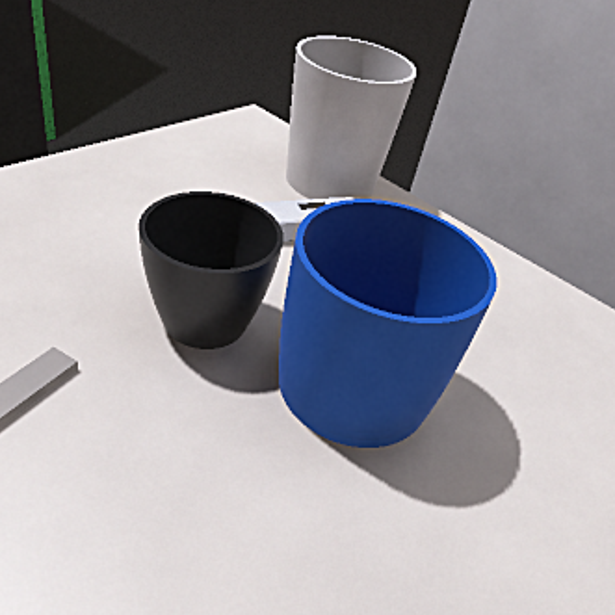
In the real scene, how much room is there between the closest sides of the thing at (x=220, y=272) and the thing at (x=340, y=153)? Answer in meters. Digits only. 0.098
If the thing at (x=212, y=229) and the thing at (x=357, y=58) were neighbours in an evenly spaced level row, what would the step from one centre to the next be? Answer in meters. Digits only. 0.160
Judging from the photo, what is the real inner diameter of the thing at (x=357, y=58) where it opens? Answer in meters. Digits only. 0.064
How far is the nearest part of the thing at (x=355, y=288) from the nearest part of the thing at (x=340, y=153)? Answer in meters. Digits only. 0.106
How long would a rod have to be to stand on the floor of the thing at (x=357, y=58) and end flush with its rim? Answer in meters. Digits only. 0.073
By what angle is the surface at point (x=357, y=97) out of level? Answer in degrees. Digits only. 86
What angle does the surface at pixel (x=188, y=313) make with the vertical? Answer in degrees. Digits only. 12
